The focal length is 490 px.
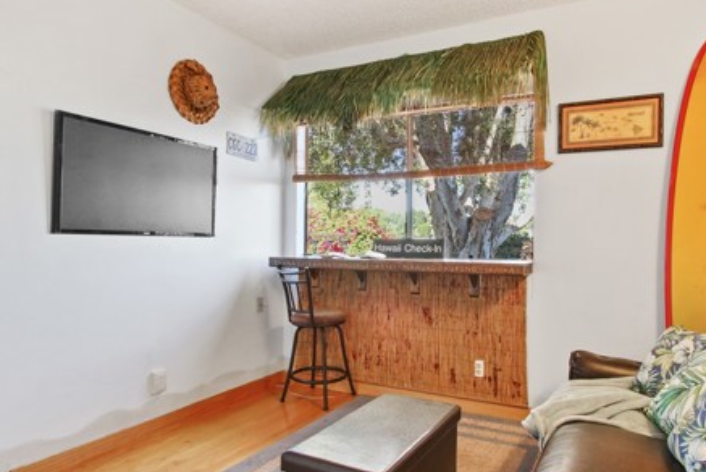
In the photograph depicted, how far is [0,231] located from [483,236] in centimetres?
281

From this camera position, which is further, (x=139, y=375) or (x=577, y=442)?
(x=139, y=375)

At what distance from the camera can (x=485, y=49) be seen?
129 inches

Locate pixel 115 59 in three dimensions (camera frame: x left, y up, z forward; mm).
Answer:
(1340, 1002, 2914)

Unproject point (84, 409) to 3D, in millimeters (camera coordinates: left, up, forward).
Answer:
(1439, -944, 2692)

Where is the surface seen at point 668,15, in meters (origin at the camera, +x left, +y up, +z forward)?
(-1.90, 1.32, 2.84)

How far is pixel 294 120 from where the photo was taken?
12.8 feet

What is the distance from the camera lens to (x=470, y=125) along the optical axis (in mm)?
3454

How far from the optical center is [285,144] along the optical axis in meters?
4.16

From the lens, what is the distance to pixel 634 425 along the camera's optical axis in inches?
70.7

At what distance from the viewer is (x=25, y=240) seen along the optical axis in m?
2.48

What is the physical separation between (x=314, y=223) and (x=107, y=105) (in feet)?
5.92

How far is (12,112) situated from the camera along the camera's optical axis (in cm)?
244

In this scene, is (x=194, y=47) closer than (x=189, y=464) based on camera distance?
No

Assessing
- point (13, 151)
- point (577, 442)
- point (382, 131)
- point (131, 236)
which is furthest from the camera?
point (382, 131)

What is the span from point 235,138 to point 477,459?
9.03ft

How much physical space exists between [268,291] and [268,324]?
0.27m

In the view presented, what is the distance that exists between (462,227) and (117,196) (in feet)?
7.40

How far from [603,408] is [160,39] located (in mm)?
3235

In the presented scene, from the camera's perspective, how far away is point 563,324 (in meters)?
3.07

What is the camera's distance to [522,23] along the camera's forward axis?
3.26 m

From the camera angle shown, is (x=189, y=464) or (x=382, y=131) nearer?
(x=189, y=464)

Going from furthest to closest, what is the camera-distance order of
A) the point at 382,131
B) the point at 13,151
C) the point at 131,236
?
the point at 382,131 → the point at 131,236 → the point at 13,151
